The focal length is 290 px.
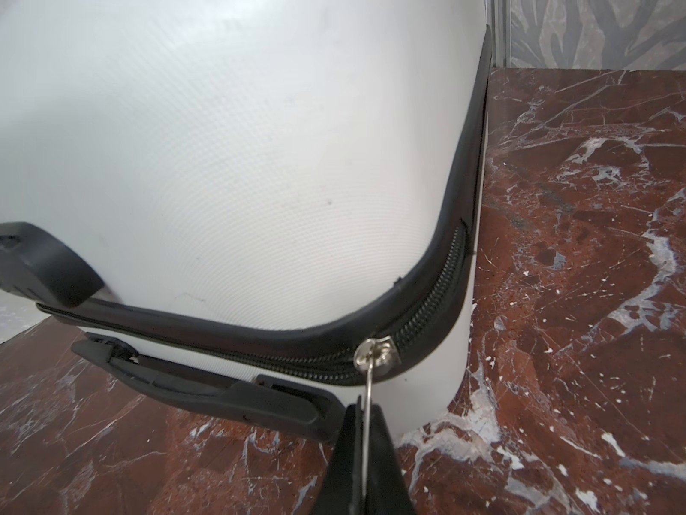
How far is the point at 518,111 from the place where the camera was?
39.2cm

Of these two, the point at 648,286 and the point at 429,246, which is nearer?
the point at 429,246

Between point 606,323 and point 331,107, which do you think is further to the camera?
point 606,323

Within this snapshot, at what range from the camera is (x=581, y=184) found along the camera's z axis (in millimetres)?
254

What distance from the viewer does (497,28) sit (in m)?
0.560

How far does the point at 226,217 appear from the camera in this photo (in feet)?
0.239

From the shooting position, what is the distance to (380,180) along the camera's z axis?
72mm

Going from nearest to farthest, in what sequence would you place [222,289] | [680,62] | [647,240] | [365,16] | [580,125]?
[365,16], [222,289], [647,240], [580,125], [680,62]

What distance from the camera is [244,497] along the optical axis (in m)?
0.184

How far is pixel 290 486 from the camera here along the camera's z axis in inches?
6.97

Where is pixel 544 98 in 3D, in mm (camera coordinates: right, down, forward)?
(291, -215, 393)

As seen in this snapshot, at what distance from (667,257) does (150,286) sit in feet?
0.972

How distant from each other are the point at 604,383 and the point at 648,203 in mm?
161

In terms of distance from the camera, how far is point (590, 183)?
0.824 feet

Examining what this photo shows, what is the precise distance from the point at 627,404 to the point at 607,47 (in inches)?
22.22

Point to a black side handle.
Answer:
(221, 395)

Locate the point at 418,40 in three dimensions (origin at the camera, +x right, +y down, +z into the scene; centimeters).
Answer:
(2.0, -5.3, 7.5)

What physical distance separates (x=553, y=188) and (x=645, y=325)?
14.7 cm
